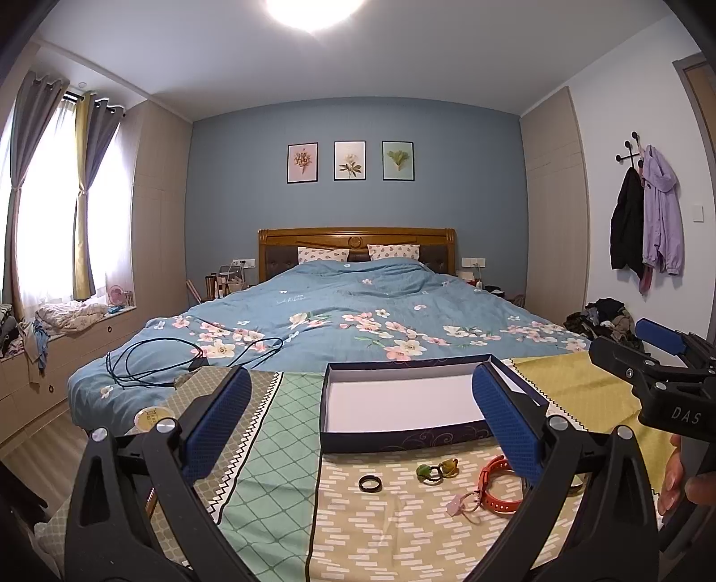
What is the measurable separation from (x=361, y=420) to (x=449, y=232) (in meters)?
2.366

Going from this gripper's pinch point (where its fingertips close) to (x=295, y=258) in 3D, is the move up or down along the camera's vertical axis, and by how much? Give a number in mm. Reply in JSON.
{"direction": "up", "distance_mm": 308}

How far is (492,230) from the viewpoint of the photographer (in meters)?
2.471

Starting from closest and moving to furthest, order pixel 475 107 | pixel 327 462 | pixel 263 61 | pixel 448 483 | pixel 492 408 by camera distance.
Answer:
pixel 492 408 < pixel 448 483 < pixel 327 462 < pixel 263 61 < pixel 475 107

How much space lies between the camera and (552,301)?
6.775 ft

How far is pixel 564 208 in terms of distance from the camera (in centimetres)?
182.7

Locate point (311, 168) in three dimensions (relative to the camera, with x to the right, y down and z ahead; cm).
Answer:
(-47.0, -113.7, 241.5)

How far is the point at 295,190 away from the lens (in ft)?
8.041

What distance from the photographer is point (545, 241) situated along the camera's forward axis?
2157 mm

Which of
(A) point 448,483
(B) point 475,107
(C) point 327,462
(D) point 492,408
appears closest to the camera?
(D) point 492,408

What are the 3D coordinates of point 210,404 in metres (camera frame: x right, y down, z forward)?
(-0.050, 0.039, 0.076)

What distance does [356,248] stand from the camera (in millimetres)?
2414

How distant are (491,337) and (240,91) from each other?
9.149ft

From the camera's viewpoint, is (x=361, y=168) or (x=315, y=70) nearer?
(x=315, y=70)

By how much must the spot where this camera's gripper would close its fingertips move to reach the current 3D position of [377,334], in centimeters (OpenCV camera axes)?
(4.8, 10.0, 67.8)

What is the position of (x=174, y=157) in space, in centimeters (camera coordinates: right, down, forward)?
(-194.0, -136.3, 213.9)

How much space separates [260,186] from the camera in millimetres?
2448

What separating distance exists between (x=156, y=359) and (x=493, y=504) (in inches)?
34.34

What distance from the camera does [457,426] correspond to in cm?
27.2

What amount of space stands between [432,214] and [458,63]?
4.728ft

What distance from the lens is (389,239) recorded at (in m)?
2.408

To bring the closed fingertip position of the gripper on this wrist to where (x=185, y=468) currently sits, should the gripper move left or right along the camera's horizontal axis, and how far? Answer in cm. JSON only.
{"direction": "left", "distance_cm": 4.9}

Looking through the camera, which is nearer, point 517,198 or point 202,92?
point 202,92

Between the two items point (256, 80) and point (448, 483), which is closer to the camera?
point (448, 483)

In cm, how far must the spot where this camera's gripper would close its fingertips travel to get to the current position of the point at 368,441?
19.2

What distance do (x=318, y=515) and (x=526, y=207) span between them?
303.6cm

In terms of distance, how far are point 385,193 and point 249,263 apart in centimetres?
148.2
